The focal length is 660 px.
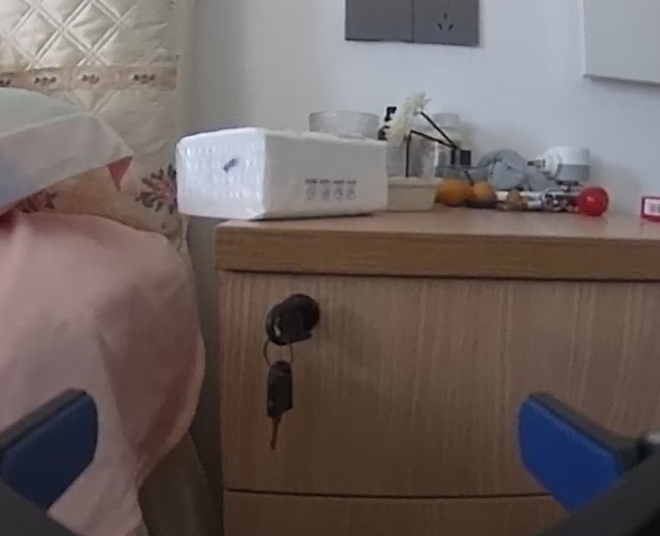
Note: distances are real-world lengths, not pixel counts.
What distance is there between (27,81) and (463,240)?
534 mm

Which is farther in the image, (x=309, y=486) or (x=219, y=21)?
(x=219, y=21)

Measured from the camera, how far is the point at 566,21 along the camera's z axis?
79.0 cm

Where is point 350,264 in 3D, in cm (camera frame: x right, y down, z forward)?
(1.2, -0.2, 37.2)

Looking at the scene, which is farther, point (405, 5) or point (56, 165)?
point (405, 5)

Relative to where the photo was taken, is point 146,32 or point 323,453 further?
point 146,32

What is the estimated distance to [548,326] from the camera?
38.2 centimetres

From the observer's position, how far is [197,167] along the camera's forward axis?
1.447ft

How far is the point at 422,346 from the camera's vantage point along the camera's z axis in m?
0.386

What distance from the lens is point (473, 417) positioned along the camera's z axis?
0.392 m

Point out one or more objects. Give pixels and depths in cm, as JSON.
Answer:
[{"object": "grey wall socket", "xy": [411, 9], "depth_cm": 78.8}, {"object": "white tissue pack", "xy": [279, 173], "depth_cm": 41.4}, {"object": "wooden nightstand", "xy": [508, 364], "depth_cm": 38.6}, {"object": "key", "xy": [279, 390], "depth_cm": 36.3}, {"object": "red ball", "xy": [592, 202], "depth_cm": 59.8}]

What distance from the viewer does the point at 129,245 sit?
0.551 meters

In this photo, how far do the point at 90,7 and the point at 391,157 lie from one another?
38.7 cm

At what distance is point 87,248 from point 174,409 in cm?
14.9

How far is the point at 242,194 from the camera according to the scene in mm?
415

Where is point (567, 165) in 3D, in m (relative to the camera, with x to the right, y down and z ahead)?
(0.287, -0.122, 0.753)

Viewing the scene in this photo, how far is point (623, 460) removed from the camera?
9.4 centimetres

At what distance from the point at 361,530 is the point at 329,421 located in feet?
0.264
